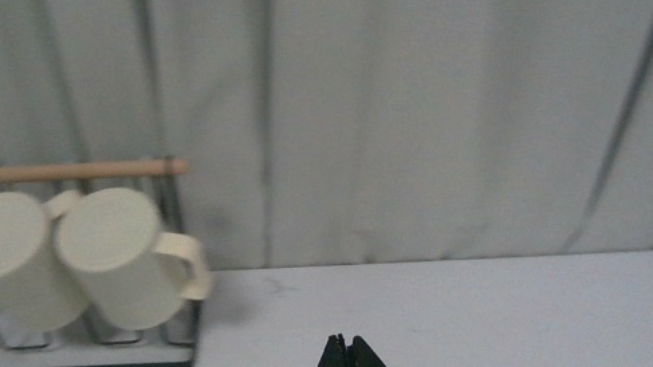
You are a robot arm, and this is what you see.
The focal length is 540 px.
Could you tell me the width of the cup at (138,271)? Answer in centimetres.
~7.6 centimetres
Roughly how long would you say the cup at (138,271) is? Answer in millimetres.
~117 millimetres
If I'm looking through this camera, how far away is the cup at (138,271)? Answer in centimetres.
~38.4 centimetres
